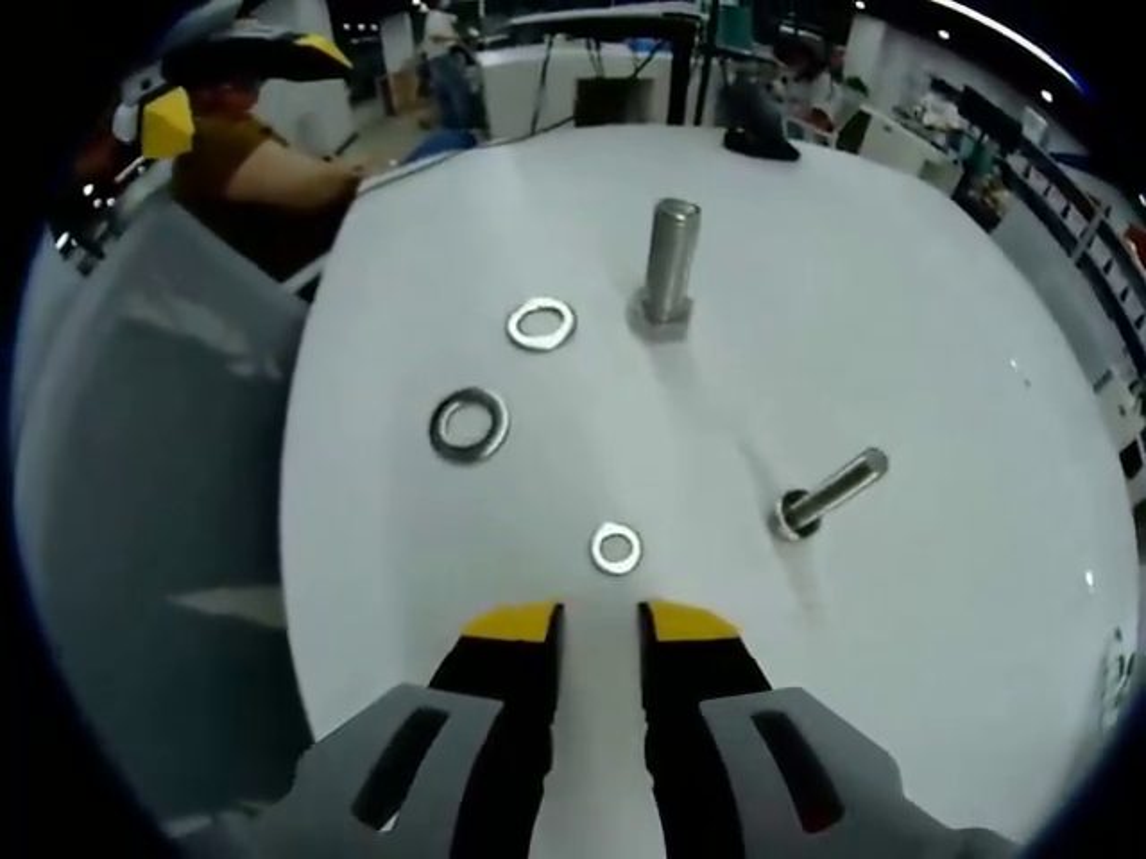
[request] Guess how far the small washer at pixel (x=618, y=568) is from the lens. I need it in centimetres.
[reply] 13.0 cm
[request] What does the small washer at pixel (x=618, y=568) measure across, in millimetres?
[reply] 18 mm
